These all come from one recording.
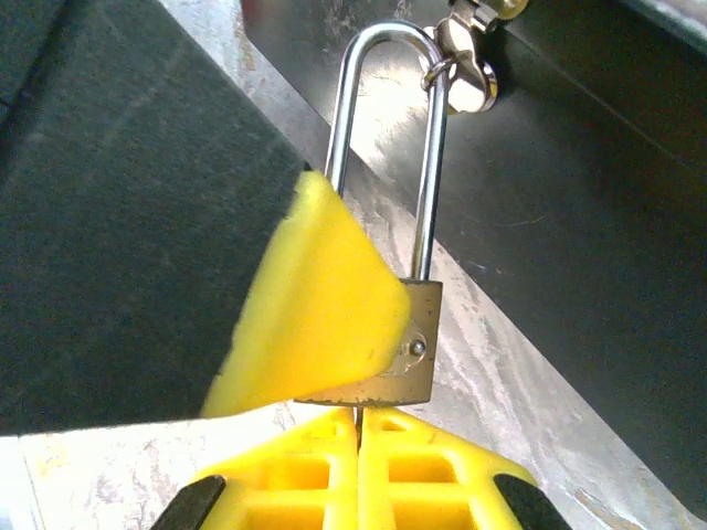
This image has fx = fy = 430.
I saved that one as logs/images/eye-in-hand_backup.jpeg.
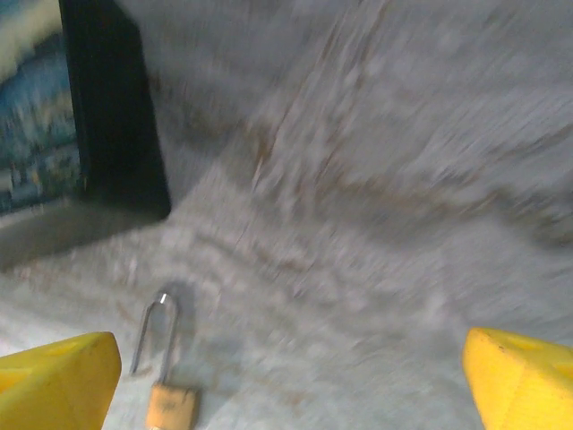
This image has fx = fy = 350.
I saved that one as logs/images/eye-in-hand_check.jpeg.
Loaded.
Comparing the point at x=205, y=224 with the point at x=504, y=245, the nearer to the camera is the point at x=504, y=245.
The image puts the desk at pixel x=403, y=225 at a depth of 21.7 centimeters.
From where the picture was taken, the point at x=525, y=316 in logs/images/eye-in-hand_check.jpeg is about 19.7 centimeters away.
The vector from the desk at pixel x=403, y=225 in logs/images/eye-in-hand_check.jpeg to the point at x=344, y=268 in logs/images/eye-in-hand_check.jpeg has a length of 4.5 centimeters.
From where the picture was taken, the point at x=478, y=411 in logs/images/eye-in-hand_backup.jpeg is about 17.1 centimeters away.
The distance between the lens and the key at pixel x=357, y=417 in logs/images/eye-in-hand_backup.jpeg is 8.5 centimeters.
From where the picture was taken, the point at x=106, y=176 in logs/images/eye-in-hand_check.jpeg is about 17.3 centimeters away.
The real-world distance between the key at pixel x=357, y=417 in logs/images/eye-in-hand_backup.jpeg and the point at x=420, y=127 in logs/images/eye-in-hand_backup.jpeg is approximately 9.6 centimeters.
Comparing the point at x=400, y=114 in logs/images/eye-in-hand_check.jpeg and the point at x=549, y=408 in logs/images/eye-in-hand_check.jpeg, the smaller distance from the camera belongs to the point at x=549, y=408 in logs/images/eye-in-hand_check.jpeg.
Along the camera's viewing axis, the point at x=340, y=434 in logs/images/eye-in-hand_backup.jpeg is 7.7 centimeters out.
